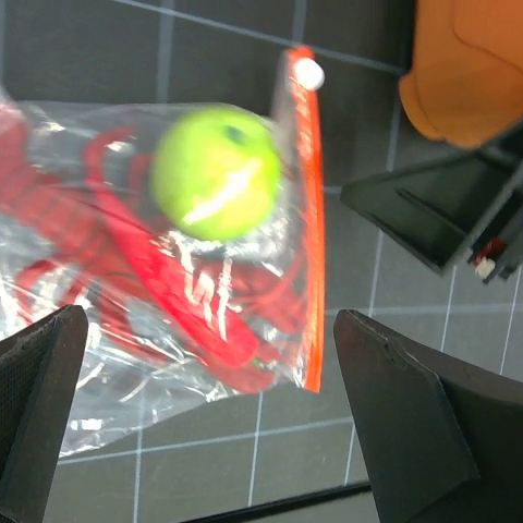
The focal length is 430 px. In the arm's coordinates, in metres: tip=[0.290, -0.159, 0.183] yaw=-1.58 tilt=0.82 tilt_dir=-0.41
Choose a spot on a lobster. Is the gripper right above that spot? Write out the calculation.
Lobster: at (96, 233)
Spot straight below the gripper: (120, 260)
Error right in the picture ≈ -0.018 m
Error up in the picture ≈ 0.021 m
Picture right, in the arm's axes = (cos(yaw), sin(yaw)) = (cos(-1.58), sin(-1.58)) = (-0.009, -1.000)
Picture up, in the arm's axes = (-sin(yaw), cos(yaw)) = (1.000, -0.009)
Move = error right × picture right + error up × picture up = -0.018 × (-0.009, -1.000) + 0.021 × (1.000, -0.009) = (0.021, 0.018) m
Goal = tip + move = (0.290, -0.159) + (0.021, 0.018) = (0.311, -0.141) m
Distance to move = √(0.021² + 0.018²) = 0.028 m
Lined up (within 0.02 m)? 0.028 ≥ 0.02, so no
